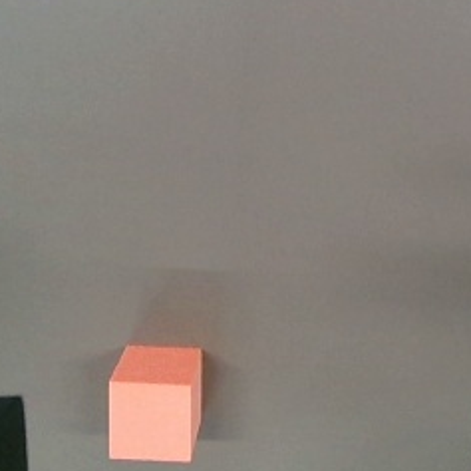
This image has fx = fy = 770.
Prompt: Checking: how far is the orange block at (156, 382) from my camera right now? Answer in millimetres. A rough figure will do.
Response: 561 mm

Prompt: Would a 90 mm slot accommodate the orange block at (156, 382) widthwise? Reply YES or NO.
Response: YES

